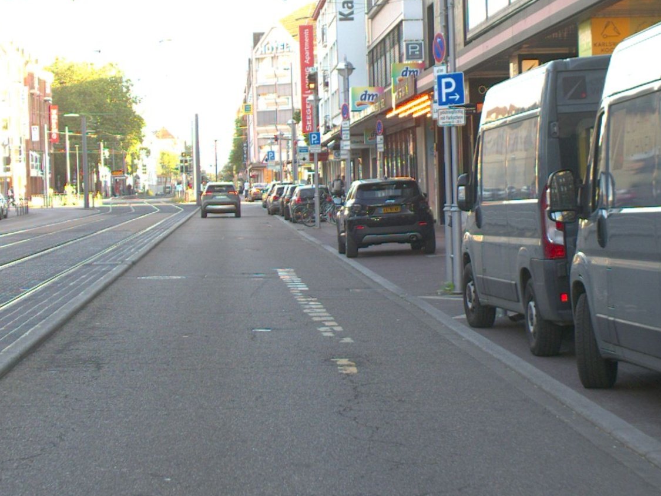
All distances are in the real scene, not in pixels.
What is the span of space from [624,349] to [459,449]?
247 centimetres

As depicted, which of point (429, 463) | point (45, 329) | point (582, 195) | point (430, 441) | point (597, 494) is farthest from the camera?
point (45, 329)

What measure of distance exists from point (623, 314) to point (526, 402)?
3.25 ft

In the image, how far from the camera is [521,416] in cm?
1317

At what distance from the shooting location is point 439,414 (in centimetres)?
1328

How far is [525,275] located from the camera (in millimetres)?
18181

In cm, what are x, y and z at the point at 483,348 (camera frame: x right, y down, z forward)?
(139, 90, 1834)

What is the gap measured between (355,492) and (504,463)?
136 cm

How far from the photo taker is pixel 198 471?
10.6m

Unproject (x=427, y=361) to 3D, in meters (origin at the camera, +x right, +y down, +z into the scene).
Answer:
(0.81, 0.94, 16.89)

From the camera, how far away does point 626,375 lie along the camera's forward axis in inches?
557

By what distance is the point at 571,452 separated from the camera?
11457 millimetres

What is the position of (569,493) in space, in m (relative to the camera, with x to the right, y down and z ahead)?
(1.17, 1.20, 9.96)

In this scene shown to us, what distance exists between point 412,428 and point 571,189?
7.97 feet

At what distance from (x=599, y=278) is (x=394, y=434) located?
283 centimetres

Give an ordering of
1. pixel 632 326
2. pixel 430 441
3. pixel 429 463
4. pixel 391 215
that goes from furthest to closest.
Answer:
pixel 391 215 → pixel 632 326 → pixel 430 441 → pixel 429 463

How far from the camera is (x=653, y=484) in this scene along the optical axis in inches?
404

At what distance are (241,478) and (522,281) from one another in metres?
7.92

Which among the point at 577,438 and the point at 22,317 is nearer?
the point at 577,438

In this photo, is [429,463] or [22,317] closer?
[429,463]

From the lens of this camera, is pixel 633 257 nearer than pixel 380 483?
No

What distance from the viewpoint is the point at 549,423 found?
42.1ft

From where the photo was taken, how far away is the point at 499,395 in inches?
567
